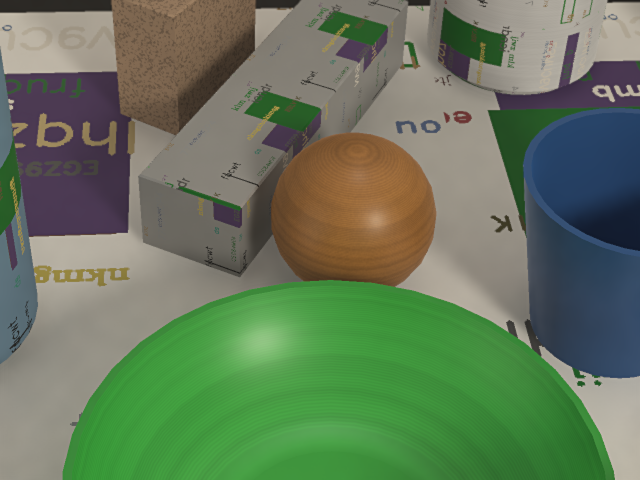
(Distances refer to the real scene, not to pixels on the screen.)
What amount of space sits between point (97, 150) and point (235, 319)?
6.37 inches

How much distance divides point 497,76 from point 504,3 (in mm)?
41

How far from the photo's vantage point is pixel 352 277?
511 millimetres

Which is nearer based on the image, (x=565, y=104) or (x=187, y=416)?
(x=187, y=416)

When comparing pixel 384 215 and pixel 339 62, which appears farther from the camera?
pixel 339 62

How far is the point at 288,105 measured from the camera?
1.901ft

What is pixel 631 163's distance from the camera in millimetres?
532

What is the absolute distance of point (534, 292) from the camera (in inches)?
20.35

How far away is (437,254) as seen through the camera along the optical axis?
568 mm

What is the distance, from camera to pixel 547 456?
1.498 feet

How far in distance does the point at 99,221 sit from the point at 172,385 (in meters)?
0.127

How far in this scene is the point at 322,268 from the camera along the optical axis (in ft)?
1.679

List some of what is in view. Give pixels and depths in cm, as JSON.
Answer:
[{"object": "box", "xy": [267, 127], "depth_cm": 56.7}]

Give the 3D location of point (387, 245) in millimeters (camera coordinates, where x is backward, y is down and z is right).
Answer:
(-505, 2, 26)

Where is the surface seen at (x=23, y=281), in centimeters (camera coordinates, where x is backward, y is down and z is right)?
(-50.1, 1.6, -11.2)

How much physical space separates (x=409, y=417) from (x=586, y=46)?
0.807 ft

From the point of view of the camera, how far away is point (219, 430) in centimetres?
47.8

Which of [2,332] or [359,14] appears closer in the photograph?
[2,332]
